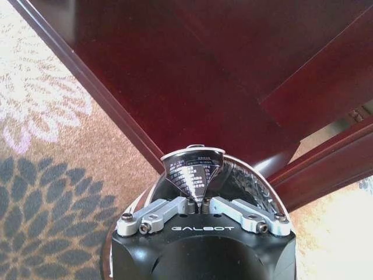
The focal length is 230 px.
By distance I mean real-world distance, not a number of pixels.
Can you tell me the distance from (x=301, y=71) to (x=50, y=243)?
0.74 meters

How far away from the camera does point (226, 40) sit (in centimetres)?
73.2

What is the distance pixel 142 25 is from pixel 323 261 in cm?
92.2

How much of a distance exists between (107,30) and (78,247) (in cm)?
55.9

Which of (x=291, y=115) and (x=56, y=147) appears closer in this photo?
(x=56, y=147)

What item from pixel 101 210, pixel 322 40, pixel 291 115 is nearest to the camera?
pixel 101 210

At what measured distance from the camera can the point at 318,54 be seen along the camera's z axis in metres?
0.60

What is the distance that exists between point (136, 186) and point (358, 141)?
0.44 meters

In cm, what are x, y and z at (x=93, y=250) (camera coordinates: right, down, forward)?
(-17.8, 21.6, 44.5)

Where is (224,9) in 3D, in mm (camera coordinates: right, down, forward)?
(124, -404, 689)

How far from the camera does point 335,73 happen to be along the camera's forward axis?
0.60m

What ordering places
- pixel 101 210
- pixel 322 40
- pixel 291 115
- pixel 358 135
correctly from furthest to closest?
pixel 291 115 → pixel 322 40 → pixel 101 210 → pixel 358 135

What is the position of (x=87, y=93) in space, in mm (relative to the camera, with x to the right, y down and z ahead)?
(-254, -125, 596)

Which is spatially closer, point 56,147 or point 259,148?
point 56,147

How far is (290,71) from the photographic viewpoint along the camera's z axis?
0.67 m

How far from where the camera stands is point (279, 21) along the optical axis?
0.62 meters

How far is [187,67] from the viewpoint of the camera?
27.64 inches

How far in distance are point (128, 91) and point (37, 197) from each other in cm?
30.6

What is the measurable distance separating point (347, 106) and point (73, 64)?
746 millimetres

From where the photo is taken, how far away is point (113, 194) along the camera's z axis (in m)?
0.51

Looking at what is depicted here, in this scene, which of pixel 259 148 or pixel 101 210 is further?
pixel 259 148

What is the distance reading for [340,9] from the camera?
0.53 m

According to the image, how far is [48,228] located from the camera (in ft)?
1.41
